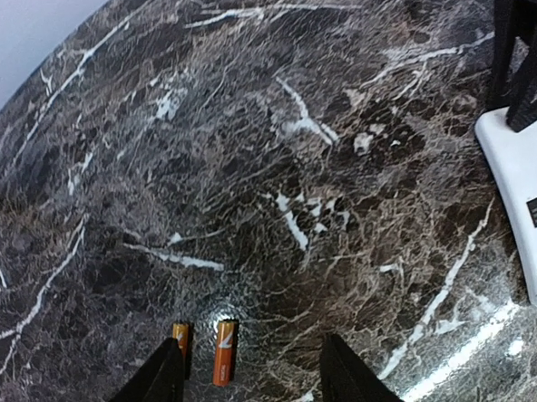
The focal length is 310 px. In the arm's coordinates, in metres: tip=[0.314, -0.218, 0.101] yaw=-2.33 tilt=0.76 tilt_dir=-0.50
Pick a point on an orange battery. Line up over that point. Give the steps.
Orange battery: pixel (228, 326)
Where the gripper would land: (289, 319)
Offset right in the picture ≈ -0.038 m
Offset up in the picture ≈ -0.004 m
Picture right, in the arm's axes = (cos(yaw), sin(yaw)) = (cos(-2.33), sin(-2.33)) = (-0.688, -0.725)
Picture up, in the arm's axes = (-sin(yaw), cos(yaw)) = (0.725, -0.688)
Move = offset right × picture right + offset up × picture up = -0.038 × (-0.688, -0.725) + (-0.004) × (0.725, -0.688) = (0.023, 0.030) m
Target = tip + move = (0.314, -0.218) + (0.023, 0.030) = (0.337, -0.188) m
Length of the move = √(0.023² + 0.030²) = 0.038 m
Already lined up (within 0.02 m)? 0.038 ≥ 0.02, so no
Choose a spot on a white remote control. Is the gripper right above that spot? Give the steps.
White remote control: pixel (513, 154)
Where the gripper would land: (289, 319)
Offset right in the picture ≈ 0.156 m
Offset up in the picture ≈ 0.084 m
Picture right, in the arm's axes = (cos(yaw), sin(yaw)) = (cos(-2.33), sin(-2.33)) = (-0.688, -0.725)
Picture up, in the arm's axes = (-sin(yaw), cos(yaw)) = (0.725, -0.688)
Move = offset right × picture right + offset up × picture up = 0.156 × (-0.688, -0.725) + 0.084 × (0.725, -0.688) = (-0.046, -0.171) m
Target = tip + move = (0.314, -0.218) + (-0.046, -0.171) = (0.268, -0.389) m
Length of the move = √((-0.046)² + (-0.171)²) = 0.177 m
Lined up (within 0.02 m)? 0.177 ≥ 0.02, so no
